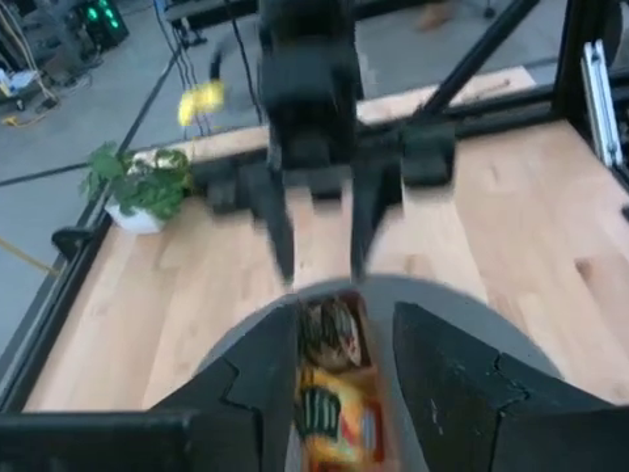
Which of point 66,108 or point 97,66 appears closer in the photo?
point 66,108

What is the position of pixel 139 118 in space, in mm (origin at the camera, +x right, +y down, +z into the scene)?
(-1331, -890, 3176)

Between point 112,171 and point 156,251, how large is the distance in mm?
130

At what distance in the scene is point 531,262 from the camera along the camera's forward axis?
1.510ft

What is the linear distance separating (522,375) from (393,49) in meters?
3.133

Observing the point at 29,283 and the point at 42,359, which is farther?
the point at 29,283

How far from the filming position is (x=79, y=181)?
2.729 meters

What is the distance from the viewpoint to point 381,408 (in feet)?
1.188

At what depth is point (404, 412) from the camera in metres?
0.379

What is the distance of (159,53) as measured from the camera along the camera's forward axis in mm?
4197

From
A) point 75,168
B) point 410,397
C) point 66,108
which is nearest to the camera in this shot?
point 410,397

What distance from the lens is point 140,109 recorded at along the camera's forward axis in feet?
10.840

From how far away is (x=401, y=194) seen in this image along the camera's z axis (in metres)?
0.294

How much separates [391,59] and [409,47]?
0.184 meters

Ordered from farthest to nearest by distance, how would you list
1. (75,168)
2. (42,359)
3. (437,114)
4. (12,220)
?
(75,168)
(12,220)
(437,114)
(42,359)

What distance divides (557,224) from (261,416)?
20.21 inches

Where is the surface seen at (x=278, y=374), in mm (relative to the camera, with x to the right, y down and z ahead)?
(-7, 25, 76)

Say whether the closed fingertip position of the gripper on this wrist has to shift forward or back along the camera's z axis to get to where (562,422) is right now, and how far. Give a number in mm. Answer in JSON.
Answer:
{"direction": "back", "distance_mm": 64}

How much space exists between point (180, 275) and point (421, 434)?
1.741 feet

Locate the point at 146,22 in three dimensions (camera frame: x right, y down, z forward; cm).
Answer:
(-204.8, -258.4, 507.3)

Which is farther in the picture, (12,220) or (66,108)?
(66,108)

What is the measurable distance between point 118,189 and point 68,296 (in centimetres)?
17.0

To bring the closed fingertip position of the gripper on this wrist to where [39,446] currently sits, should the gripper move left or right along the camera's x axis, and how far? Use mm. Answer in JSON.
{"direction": "left", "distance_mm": 29}

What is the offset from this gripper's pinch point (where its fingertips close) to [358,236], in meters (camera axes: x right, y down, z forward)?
(0.021, -0.020, 0.159)

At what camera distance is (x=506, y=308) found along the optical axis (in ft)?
1.408

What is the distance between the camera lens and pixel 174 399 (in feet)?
0.197

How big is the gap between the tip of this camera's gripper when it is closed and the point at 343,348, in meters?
0.276
